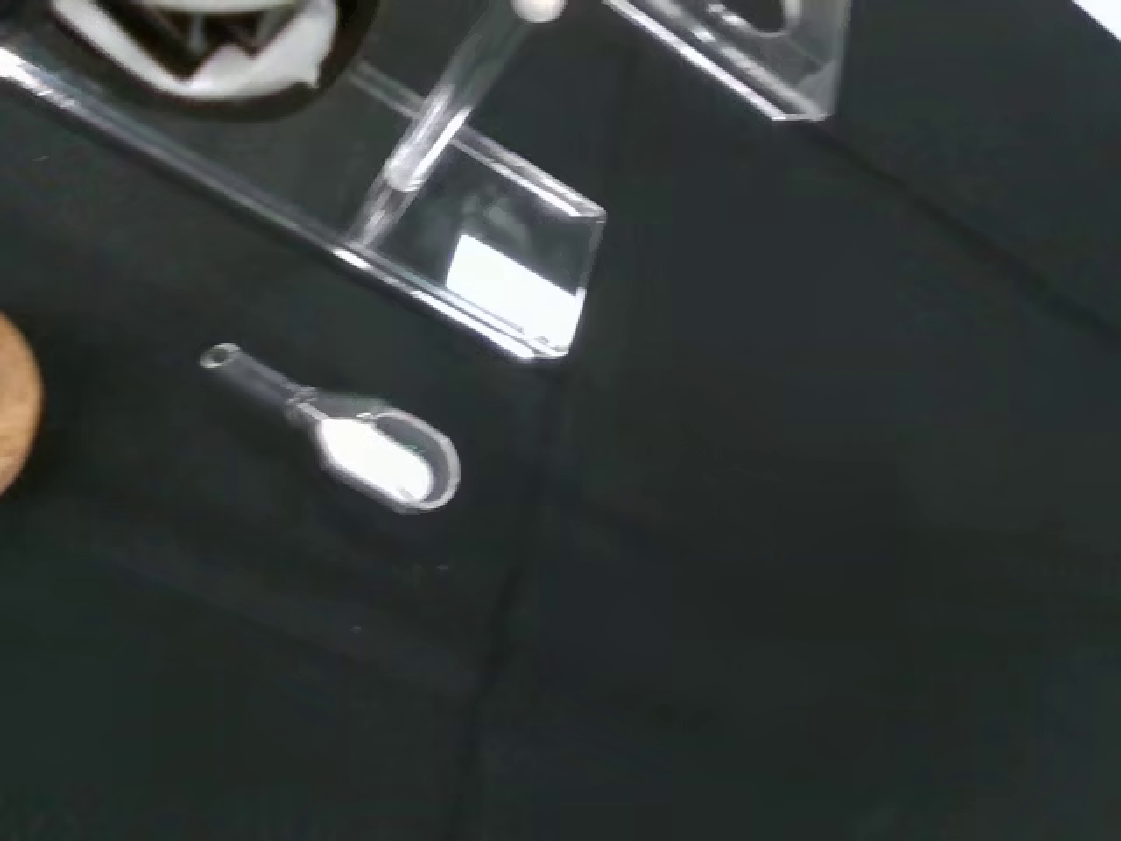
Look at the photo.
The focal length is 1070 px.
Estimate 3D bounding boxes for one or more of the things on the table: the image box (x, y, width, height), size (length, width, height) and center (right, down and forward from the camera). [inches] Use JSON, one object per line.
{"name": "clear plastic scoop", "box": [200, 343, 261, 170], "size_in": [4.2, 1.2, 1.0], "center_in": [-3.5, 0.1, 16.6]}

